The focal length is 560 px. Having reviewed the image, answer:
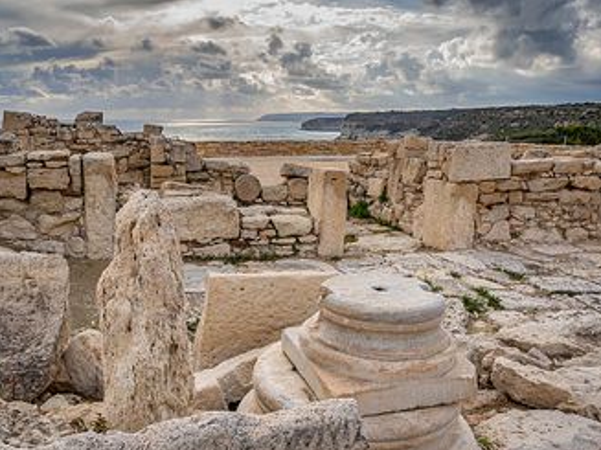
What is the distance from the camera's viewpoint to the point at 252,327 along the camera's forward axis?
3598mm

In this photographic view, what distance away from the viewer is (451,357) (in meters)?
2.58

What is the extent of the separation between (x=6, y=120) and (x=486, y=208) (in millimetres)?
9714

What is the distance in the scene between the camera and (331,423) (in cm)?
144

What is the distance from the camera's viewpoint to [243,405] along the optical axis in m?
2.77

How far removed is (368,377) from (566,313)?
3220mm

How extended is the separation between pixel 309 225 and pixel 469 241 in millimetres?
2123

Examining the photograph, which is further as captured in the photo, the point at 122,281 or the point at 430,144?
the point at 430,144

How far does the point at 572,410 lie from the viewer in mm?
3244

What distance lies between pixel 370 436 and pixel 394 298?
0.64 meters

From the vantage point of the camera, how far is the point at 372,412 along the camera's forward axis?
2.38 m

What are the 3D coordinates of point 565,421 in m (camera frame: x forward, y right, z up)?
(3.05, 1.40, -1.05)

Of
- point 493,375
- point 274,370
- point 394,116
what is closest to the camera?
point 274,370

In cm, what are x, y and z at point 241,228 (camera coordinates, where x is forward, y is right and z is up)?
(670, -71, -5)

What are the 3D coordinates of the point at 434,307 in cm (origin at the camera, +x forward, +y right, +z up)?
(257, 60, -38)

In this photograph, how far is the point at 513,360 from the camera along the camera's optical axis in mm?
3722

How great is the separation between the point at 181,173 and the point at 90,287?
10.4 feet

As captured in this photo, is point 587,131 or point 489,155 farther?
point 587,131

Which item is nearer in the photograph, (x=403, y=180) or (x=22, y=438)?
(x=22, y=438)

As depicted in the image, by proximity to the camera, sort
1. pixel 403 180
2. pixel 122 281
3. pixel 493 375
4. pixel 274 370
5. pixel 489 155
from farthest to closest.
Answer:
pixel 403 180 → pixel 489 155 → pixel 493 375 → pixel 274 370 → pixel 122 281

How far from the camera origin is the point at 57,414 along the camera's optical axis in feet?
7.47

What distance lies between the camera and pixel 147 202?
2.31 m

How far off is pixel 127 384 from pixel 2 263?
51.2 inches
